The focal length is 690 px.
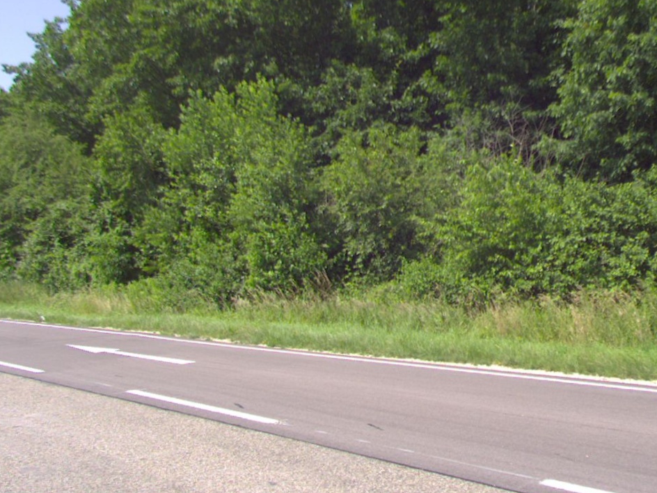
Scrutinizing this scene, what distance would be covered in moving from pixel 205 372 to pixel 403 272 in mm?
10332

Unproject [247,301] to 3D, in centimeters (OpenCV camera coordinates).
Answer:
(-247, 165, 2199)

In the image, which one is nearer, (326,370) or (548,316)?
(326,370)

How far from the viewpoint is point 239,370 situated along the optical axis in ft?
36.1

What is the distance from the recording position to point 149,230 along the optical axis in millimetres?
26092

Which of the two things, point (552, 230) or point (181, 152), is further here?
point (181, 152)

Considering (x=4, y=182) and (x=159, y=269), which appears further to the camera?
(x=4, y=182)

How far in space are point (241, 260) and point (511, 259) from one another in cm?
886

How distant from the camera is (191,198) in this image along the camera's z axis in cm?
2444

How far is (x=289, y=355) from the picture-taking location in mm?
12768

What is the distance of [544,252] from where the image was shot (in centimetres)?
1526

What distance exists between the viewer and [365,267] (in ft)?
70.8

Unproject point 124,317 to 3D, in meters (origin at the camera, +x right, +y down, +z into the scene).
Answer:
(-6.82, 2.35, 24.42)

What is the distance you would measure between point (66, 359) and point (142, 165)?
15.1m

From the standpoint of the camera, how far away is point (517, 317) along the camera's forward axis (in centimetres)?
1304

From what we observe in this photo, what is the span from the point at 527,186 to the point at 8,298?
999 inches

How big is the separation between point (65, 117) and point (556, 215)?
4623cm

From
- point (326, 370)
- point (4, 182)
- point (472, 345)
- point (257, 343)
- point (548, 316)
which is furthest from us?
point (4, 182)

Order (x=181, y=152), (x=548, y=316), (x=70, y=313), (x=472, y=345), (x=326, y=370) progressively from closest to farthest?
(x=326, y=370) → (x=472, y=345) → (x=548, y=316) → (x=181, y=152) → (x=70, y=313)

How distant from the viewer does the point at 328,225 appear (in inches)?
857

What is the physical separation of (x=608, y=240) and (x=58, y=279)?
28.0 metres

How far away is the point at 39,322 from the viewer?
25.1m

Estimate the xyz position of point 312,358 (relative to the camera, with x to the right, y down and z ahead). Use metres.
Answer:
(-0.25, 1.91, 12.25)
